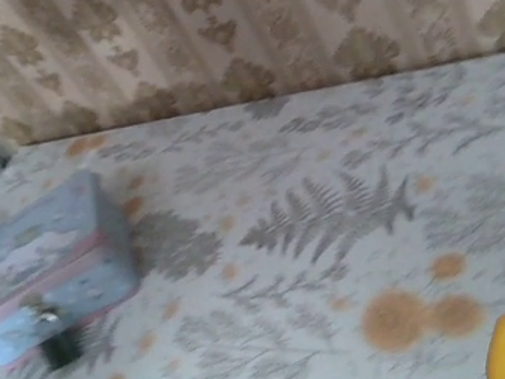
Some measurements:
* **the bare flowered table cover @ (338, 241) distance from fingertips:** 41.5 centimetres
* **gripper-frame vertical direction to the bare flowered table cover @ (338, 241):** down
